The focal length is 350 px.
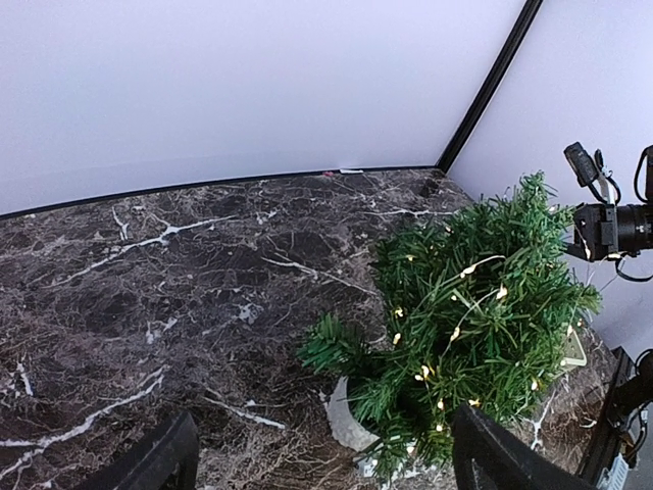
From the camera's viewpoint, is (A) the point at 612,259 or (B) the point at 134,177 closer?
(A) the point at 612,259

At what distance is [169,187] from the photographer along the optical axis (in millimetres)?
514

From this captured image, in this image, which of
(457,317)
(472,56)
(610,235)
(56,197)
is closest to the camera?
(457,317)

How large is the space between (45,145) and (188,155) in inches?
8.97

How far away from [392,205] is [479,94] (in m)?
0.471

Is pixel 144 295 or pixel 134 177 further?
pixel 134 177

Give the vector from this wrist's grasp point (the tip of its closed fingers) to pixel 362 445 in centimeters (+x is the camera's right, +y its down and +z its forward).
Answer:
(4.1, 13.7, 20.7)

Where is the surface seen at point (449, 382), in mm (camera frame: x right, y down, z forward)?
(71, 73, 171)

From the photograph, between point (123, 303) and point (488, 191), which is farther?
point (488, 191)

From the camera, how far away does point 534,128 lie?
0.755 metres

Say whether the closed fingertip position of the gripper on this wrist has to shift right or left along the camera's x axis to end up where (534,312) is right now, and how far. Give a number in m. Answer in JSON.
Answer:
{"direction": "right", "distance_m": 0.109}

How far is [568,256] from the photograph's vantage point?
74.1cm

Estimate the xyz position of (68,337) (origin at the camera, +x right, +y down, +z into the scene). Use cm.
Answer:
(-26.3, 9.6, 29.7)

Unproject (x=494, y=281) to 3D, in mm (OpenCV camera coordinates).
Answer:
(89, 17, 161)

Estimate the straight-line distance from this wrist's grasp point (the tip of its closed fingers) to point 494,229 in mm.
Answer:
137

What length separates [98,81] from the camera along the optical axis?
1.164 ft

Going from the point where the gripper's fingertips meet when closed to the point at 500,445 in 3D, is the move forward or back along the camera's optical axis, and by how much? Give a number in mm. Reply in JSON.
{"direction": "back", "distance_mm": 28}

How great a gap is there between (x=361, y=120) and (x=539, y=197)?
574mm

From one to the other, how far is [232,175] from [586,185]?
548 mm

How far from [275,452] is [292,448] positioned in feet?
0.057

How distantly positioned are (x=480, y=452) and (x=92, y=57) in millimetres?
502

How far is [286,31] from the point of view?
455 millimetres

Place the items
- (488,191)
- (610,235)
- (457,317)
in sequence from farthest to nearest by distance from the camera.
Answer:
1. (488,191)
2. (610,235)
3. (457,317)

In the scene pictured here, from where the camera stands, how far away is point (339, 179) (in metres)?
0.694

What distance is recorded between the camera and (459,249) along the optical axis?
183 millimetres

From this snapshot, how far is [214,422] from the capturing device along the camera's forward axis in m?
0.299

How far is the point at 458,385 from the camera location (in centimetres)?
16.9
